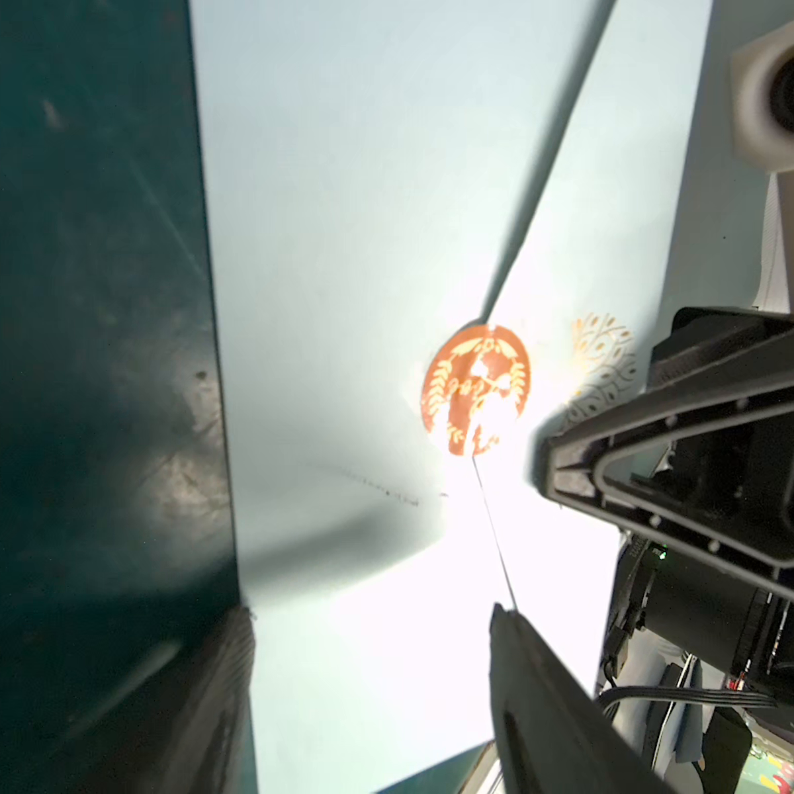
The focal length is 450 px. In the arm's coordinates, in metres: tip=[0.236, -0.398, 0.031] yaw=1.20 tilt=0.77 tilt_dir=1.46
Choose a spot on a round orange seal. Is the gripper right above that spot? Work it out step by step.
Round orange seal: at (476, 388)
Spot straight below the gripper: (320, 584)
Error right in the image ≈ 0.043 m
Error up in the image ≈ 0.040 m
Image right, in the arm's axes = (cos(yaw), sin(yaw)) = (cos(1.20), sin(1.20)) = (0.362, 0.932)
Image up, in the arm's axes = (-sin(yaw), cos(yaw)) = (-0.932, 0.362)
Move = error right × image right + error up × image up = 0.043 × (0.362, 0.932) + 0.040 × (-0.932, 0.362) = (-0.022, 0.055) m
New position = tip + move = (0.236, -0.398) + (-0.022, 0.055) = (0.214, -0.343) m
Distance to move = √((-0.022)² + 0.055²) = 0.059 m
Lined up (within 0.02 m)? 0.059 ≥ 0.02, so no
